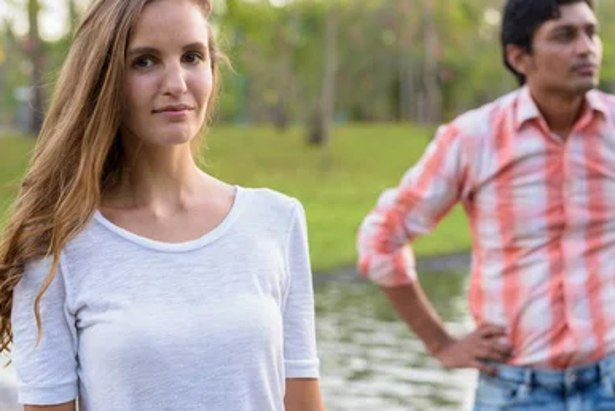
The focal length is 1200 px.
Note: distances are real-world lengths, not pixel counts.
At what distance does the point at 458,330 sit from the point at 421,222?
24.7 feet

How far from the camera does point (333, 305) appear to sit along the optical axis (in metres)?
12.9

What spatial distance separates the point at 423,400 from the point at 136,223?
21.3 ft

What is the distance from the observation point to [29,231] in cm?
209

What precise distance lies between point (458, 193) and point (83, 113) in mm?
1631

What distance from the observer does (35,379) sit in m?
2.09

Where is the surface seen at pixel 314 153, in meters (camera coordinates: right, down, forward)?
(0.18, -1.29, 29.98)

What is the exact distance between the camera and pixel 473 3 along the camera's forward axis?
140 ft

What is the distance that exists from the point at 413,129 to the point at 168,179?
115 feet

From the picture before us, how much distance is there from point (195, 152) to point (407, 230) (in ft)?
4.10

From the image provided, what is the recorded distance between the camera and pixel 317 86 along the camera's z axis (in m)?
56.0

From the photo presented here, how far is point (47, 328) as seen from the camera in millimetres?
2090

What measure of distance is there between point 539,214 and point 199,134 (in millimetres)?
1275

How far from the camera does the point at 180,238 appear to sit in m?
2.18

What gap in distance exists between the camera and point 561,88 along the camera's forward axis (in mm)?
3408

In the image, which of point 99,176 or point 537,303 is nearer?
point 99,176

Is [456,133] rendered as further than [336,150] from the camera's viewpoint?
No

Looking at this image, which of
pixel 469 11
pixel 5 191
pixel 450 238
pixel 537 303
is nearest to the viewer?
pixel 537 303

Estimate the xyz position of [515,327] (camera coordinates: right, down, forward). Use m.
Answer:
(0.59, 0.34, 3.36)

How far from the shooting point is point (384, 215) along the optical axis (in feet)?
12.0

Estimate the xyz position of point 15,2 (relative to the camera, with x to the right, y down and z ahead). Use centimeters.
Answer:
(-586, -407, 2437)

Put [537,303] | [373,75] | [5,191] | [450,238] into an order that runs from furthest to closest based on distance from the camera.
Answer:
[373,75], [5,191], [450,238], [537,303]

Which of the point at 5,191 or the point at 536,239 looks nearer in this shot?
the point at 536,239
